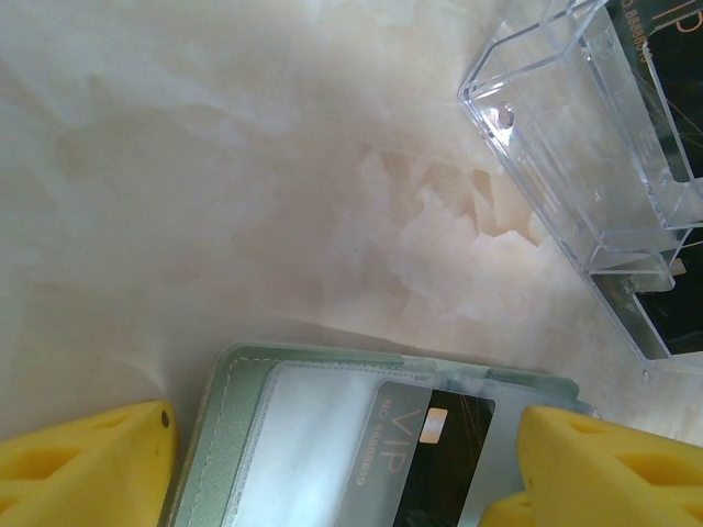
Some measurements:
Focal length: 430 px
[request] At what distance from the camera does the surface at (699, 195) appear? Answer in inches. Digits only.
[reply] 6.0
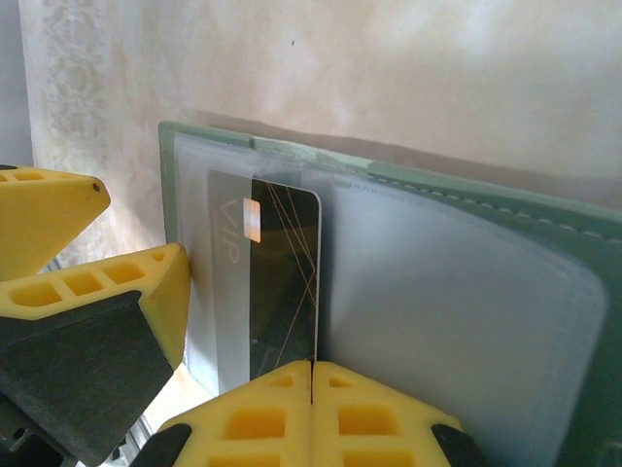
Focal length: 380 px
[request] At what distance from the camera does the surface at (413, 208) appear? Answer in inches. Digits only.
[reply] 3.0
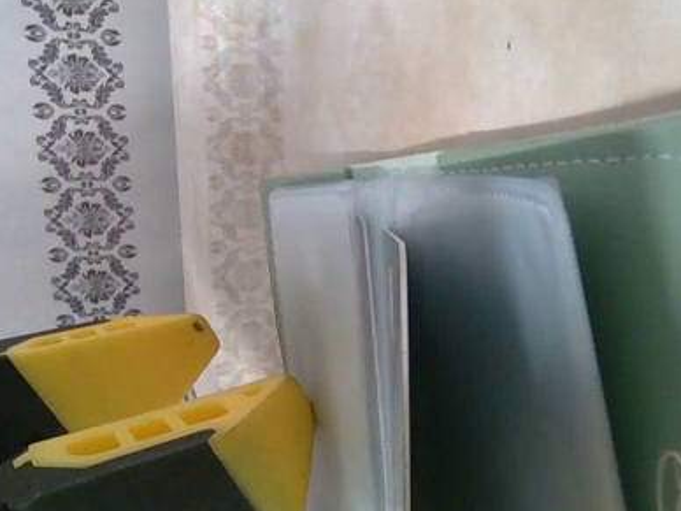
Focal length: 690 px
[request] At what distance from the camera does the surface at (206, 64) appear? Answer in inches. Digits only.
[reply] 14.7
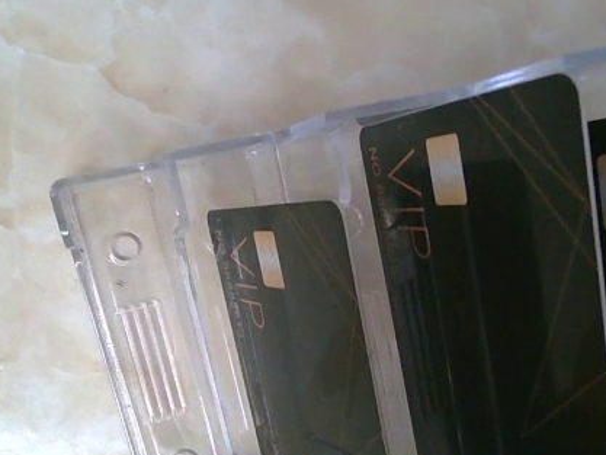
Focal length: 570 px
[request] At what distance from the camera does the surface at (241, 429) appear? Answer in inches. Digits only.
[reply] 6.2
